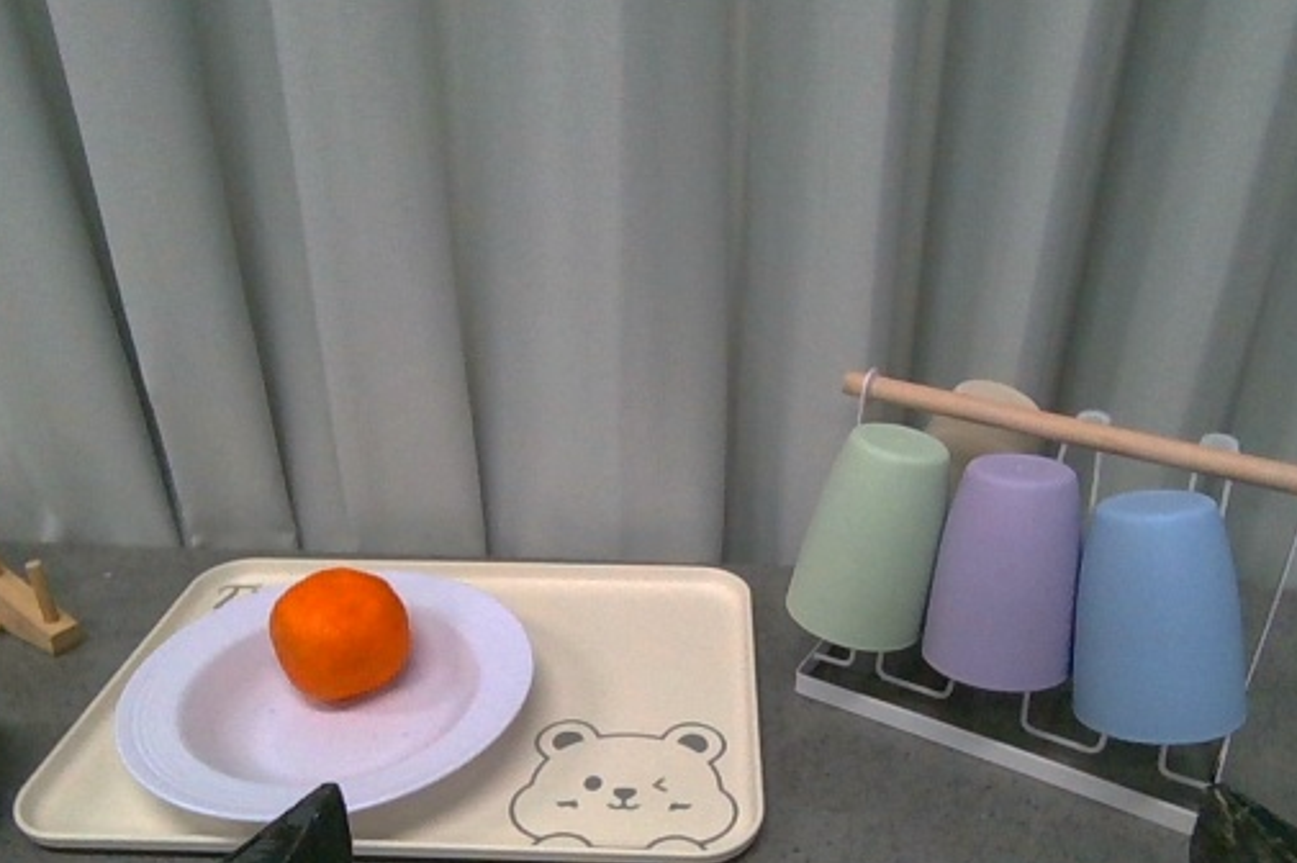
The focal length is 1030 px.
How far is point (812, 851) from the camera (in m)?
0.50
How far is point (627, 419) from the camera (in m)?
0.69
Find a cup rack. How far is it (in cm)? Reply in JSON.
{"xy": [889, 689], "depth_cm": 60.0}
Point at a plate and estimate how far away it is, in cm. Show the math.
Position in the image: (222, 740)
Opposite edges: (117, 725), (529, 670)
Span in pixels = √((529 - 117)² + (725 - 670)²) = 416 px
True span ≈ 21.9 cm
Distance = focal length · true span / span in pixels = 1030 · 21.9 / 416 = 54.2 cm
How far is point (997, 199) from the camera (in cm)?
63.9
